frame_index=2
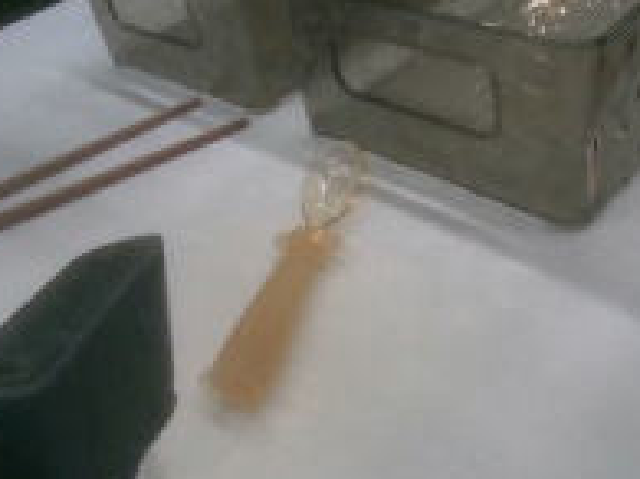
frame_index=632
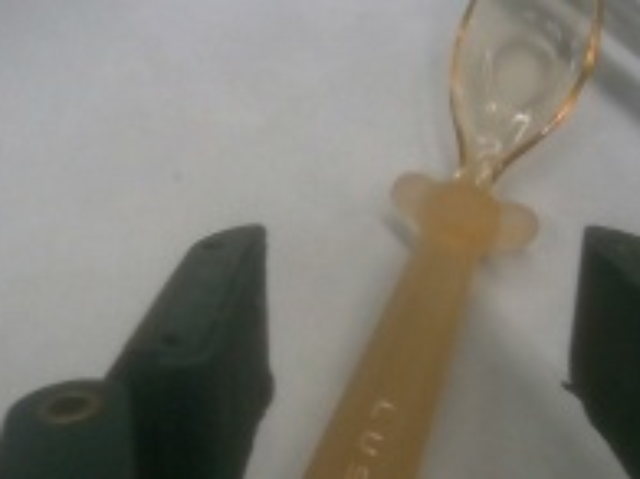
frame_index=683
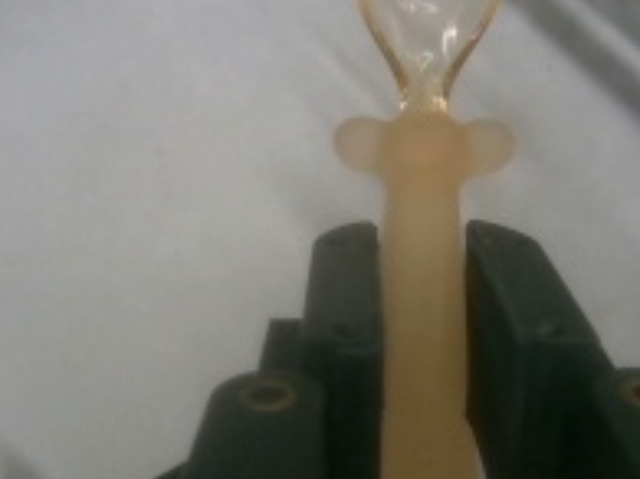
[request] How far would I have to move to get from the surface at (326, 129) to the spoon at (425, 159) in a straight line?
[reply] 58mm
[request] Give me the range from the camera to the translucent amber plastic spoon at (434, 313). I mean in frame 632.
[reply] 124mm
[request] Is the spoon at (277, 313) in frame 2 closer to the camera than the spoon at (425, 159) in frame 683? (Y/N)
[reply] N
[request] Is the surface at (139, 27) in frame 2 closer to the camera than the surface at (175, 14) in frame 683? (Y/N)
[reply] N
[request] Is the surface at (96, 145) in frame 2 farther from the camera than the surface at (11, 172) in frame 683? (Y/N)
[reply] Y
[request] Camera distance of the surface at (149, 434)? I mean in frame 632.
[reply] 71mm
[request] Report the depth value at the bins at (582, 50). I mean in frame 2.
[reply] 217mm
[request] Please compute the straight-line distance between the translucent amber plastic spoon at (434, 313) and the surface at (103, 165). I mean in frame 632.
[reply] 76mm
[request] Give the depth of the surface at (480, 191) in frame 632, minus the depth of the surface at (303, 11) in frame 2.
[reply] -170mm
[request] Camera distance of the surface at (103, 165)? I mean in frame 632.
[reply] 152mm
